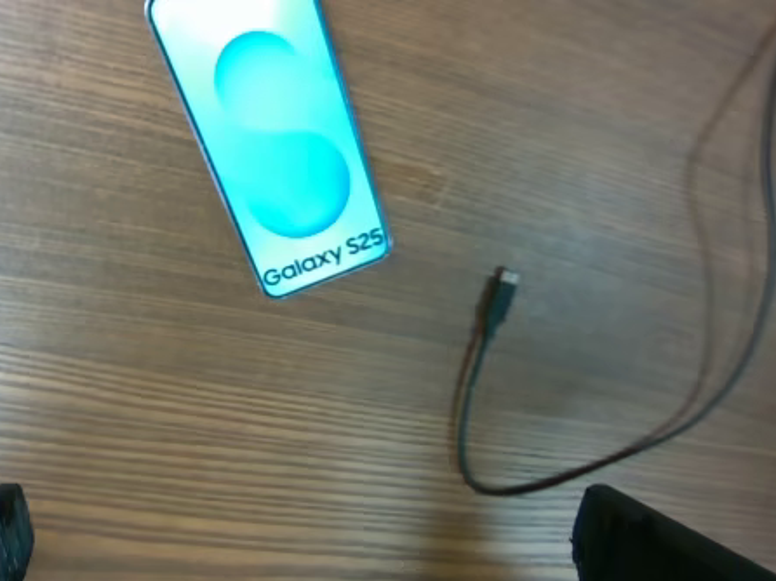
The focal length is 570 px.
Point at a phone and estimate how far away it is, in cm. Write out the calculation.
Location: (247, 53)
Edges: (204, 154), (346, 96)
Size in pixels = √((346 - 204)² + (154 - 96)²) = 153 px
Actual size ≈ 6.9 cm
Distance from the camera = focal length · actual size / size in pixels = 570 · 6.9 / 153 = 25.7 cm
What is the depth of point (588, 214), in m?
0.308
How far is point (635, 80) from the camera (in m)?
0.283
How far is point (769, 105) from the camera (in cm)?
30.2
